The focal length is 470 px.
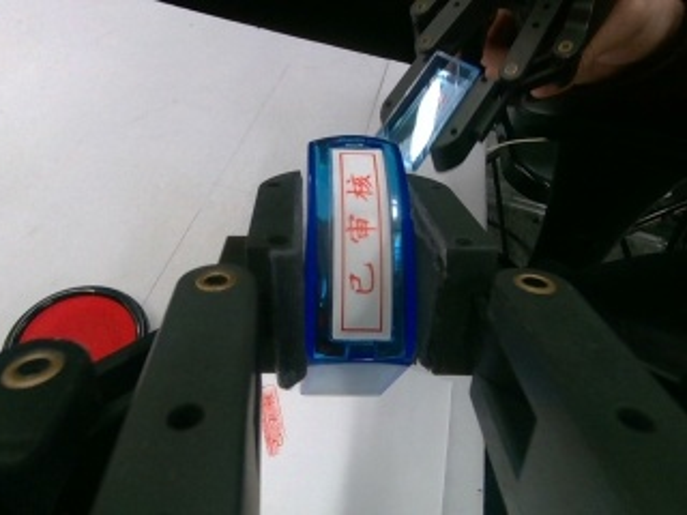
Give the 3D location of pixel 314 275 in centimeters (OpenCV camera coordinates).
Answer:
(-0.6, 0.4, 9.8)

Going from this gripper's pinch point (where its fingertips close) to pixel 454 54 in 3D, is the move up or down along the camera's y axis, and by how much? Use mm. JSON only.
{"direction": "up", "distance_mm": 92}

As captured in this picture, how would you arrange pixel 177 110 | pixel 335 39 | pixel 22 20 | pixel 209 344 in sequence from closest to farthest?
1. pixel 209 344
2. pixel 177 110
3. pixel 22 20
4. pixel 335 39

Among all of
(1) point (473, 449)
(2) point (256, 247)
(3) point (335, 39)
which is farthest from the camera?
(3) point (335, 39)

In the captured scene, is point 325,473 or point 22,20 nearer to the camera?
point 325,473

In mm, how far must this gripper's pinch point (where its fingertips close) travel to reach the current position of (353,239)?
9

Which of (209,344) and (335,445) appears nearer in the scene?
(209,344)

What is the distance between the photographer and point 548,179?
786mm

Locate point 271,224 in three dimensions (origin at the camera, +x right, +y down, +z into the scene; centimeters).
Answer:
(-1.4, -0.7, 9.2)

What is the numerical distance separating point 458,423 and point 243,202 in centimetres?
19.7

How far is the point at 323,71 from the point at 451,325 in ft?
1.36

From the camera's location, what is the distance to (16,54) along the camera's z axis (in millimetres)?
387

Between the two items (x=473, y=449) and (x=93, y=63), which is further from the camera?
(x=93, y=63)

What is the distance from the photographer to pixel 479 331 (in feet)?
0.28

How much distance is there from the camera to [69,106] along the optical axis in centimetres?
35.7

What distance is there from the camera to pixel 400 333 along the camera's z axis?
0.320 feet

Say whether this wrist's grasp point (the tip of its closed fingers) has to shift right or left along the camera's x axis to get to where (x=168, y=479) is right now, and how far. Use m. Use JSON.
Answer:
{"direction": "left", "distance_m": 0.016}

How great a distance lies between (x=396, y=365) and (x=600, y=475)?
0.05m

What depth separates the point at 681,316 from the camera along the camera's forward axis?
0.35 metres

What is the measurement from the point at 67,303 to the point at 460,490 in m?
0.22

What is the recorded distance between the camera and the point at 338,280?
0.10 m

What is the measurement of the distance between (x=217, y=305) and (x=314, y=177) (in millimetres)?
44

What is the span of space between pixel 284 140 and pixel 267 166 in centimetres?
3.5

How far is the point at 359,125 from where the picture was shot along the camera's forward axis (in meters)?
0.41

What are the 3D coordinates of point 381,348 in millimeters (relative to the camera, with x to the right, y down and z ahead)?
(8, 19, 97)

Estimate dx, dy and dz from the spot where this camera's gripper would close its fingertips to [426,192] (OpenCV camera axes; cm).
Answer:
(2.1, -1.1, 0.2)

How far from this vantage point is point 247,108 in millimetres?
396
